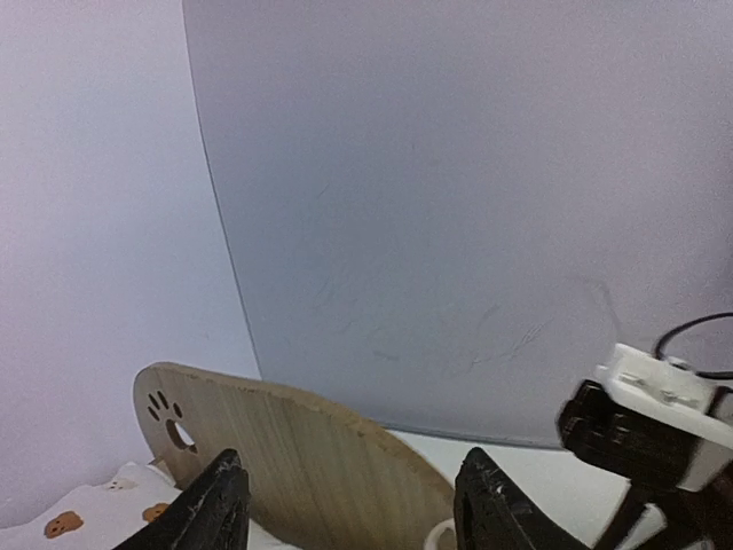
What's the distance from my viewpoint to pixel (48, 50)? About 41.2 centimeters.
Find the distance between pixel (125, 166) and pixel (278, 290). About 34.7 centimeters.
Estimate the distance between the camera and pixel (365, 342). About 61.9 centimeters.
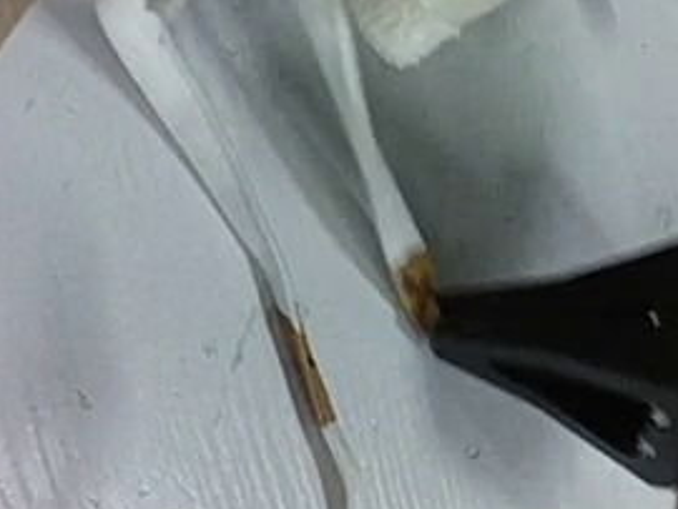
What's the distance from my viewpoint to pixel (99, 199)? About 18.9 centimeters.
Find the distance between pixel (99, 199) and pixel (500, 186). About 12.7 centimeters.
Estimate the distance between the camera and pixel (345, 329). About 22.2 centimeters.
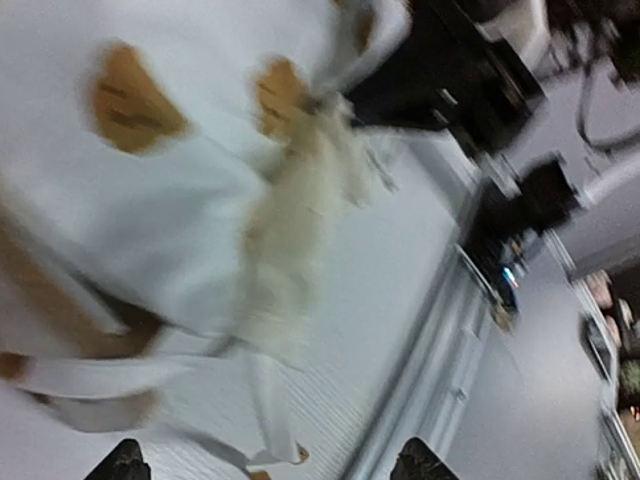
What's the distance from my viewpoint to pixel (437, 29)? About 21.7 centimeters.
Find the distance between pixel (277, 195) and pixel (545, 292). About 64.9 centimeters.
Estimate the distance between the camera and pixel (439, 70). About 21.5 centimeters.
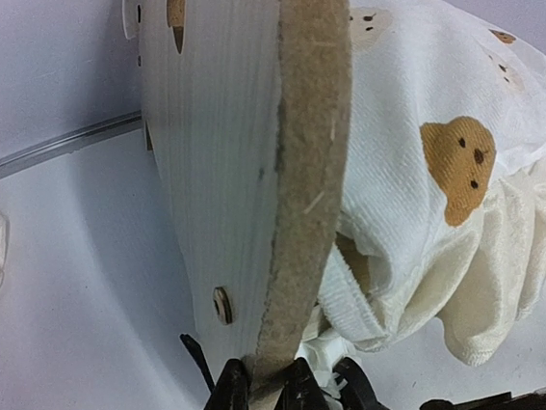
What's the distance from my viewpoint to pixel (240, 398)? About 6.9 centimeters.
Find the distance between pixel (235, 369) and pixel (106, 180). About 33.4 centimeters.
Estimate the distance between the camera and pixel (54, 19). About 26.8 centimeters.
